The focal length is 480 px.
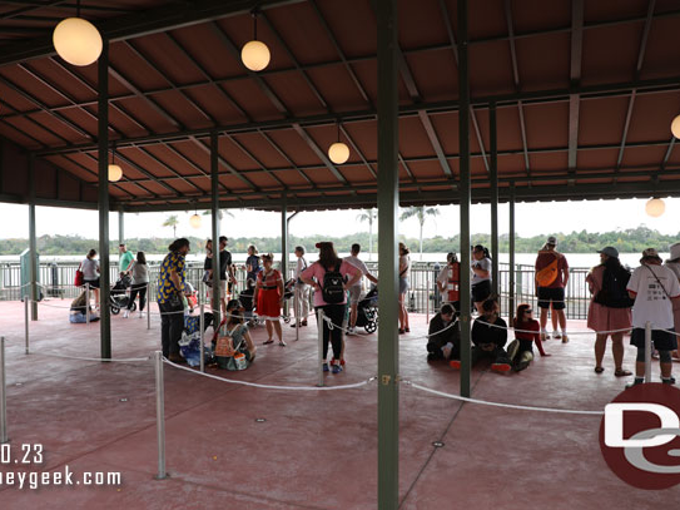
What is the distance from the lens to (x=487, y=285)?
357 inches

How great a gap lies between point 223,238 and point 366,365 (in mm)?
4885

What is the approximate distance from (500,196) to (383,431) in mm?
9262

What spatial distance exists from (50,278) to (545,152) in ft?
58.7

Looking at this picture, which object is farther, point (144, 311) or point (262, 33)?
point (144, 311)

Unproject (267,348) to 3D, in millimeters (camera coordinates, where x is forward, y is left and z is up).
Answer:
(8862, 1355, -1752)

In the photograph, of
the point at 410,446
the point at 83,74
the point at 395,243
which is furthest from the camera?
the point at 83,74

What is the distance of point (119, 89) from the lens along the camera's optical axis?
9.41m

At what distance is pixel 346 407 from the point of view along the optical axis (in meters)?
5.43

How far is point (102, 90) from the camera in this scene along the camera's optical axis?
7641 mm

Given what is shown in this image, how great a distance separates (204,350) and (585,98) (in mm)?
7611

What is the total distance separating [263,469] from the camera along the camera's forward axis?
12.7 ft

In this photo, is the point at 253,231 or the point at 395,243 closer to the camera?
the point at 395,243

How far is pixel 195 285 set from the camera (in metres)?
17.6

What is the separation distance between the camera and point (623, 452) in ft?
13.7

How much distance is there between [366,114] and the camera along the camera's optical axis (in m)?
9.07

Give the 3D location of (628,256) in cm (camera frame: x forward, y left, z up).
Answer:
(2006, -1213, -5)

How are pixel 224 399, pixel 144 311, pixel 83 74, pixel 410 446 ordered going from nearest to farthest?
pixel 410 446
pixel 224 399
pixel 83 74
pixel 144 311

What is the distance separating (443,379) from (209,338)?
4881 millimetres

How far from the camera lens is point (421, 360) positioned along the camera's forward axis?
7.97 m

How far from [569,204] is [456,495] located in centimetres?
1028

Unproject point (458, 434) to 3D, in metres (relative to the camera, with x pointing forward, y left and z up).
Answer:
(4.62, -1.15, -1.74)

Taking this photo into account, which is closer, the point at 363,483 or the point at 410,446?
the point at 363,483
